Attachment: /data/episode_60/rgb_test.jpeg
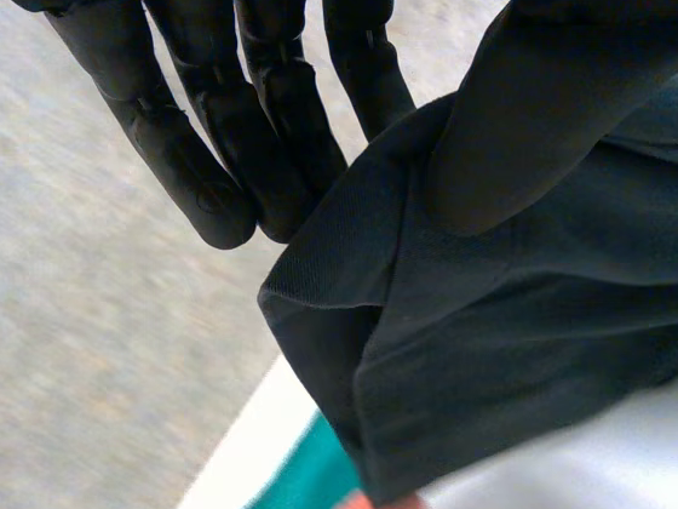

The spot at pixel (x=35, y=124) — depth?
49.7 cm

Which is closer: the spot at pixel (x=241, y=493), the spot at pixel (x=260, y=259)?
the spot at pixel (x=241, y=493)

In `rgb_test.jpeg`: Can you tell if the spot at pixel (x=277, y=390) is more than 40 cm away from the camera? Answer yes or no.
yes

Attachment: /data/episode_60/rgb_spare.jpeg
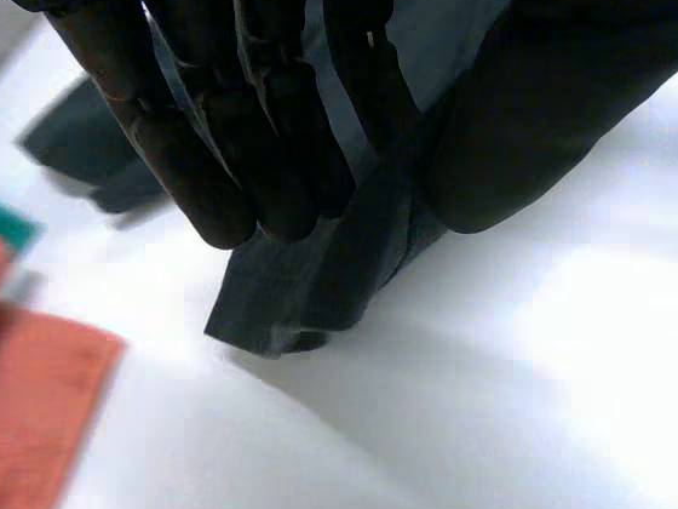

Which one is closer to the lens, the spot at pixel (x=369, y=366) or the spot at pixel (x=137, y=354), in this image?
the spot at pixel (x=369, y=366)

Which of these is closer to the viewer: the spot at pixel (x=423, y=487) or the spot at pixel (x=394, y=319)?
the spot at pixel (x=423, y=487)

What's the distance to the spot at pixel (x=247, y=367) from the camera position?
26.0 cm

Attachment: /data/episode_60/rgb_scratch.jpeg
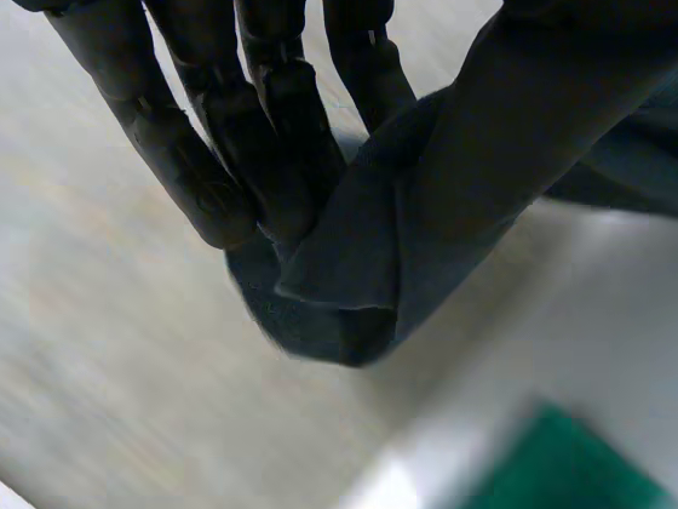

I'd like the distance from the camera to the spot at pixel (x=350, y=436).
55.8 cm

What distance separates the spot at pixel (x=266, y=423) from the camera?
54.1 cm

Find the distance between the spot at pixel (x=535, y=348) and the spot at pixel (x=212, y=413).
36.6 cm

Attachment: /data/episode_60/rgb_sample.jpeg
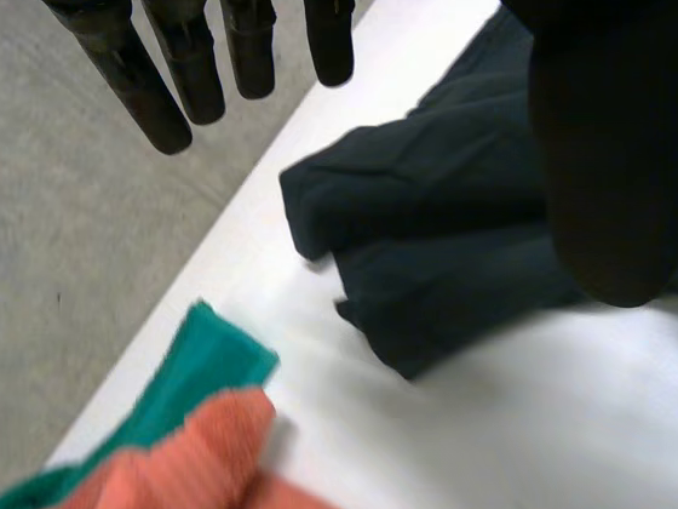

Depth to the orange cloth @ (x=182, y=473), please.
24.2 cm

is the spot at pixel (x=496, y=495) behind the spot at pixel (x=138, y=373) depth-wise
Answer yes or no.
no

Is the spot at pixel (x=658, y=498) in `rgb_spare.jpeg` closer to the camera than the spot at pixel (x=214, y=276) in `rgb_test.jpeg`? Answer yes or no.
yes

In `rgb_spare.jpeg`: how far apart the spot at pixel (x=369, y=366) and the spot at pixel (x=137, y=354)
15.2 cm

